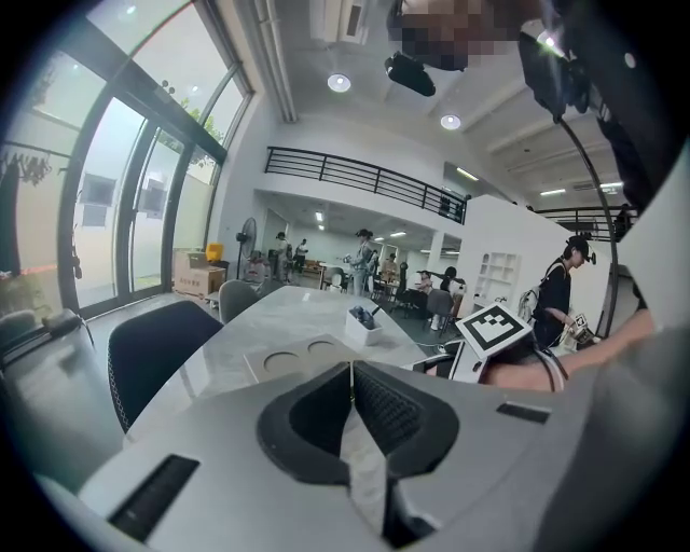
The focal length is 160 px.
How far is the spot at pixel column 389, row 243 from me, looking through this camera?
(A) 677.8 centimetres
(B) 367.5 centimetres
(A) 677.8 centimetres
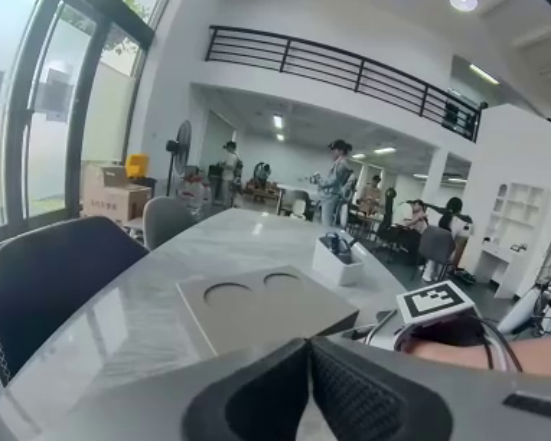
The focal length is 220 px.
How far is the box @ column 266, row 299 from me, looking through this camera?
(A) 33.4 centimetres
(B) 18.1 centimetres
(A) 33.4 centimetres
